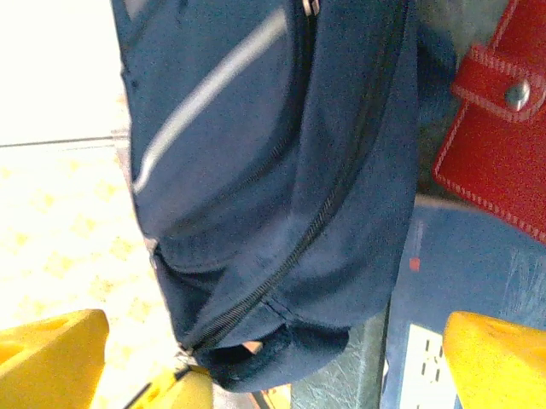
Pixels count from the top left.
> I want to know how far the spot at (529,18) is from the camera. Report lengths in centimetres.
13.6 centimetres.
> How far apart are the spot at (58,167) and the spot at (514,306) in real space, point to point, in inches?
32.8 inches.
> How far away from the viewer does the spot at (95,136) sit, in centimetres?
77.3 centimetres.
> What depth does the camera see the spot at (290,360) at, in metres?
0.163 metres.
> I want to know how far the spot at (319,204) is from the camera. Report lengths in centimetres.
12.9 centimetres.
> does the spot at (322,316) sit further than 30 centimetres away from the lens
No.
